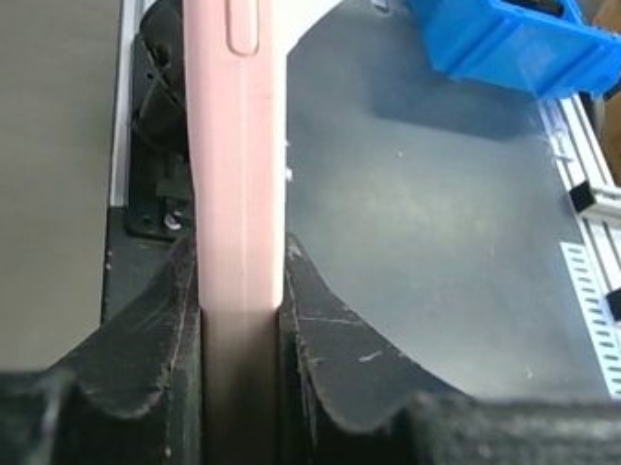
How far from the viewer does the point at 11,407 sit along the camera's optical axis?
35 millimetres

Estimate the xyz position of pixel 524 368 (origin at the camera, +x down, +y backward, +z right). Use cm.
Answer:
(11.6, -65.8, 18.4)

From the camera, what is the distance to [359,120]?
706 mm

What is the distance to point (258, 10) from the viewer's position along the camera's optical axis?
81mm

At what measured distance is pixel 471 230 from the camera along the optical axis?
709 millimetres

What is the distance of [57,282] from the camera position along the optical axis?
18.70 inches

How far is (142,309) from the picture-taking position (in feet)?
0.331

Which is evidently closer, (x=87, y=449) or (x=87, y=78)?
(x=87, y=449)

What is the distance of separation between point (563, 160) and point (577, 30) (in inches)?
5.93

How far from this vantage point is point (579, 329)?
0.720 m

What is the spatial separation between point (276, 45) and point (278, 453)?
0.187 ft

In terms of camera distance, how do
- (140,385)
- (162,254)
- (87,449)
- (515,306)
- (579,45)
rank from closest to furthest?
(87,449), (140,385), (162,254), (515,306), (579,45)

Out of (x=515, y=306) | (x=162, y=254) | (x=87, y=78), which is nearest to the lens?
(x=162, y=254)

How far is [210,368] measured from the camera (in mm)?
101

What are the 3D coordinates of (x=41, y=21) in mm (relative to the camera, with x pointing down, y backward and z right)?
(-176, -569, -225)

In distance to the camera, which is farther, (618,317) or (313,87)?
(618,317)

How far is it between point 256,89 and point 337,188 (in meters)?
0.563

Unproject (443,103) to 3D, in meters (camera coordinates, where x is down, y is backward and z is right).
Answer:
(-0.141, -0.787, 0.144)

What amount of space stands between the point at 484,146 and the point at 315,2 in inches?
15.07

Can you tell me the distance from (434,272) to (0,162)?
1.241 ft

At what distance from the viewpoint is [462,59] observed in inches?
30.99

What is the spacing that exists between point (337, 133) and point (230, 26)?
60.5cm

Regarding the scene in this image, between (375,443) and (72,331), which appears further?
(72,331)
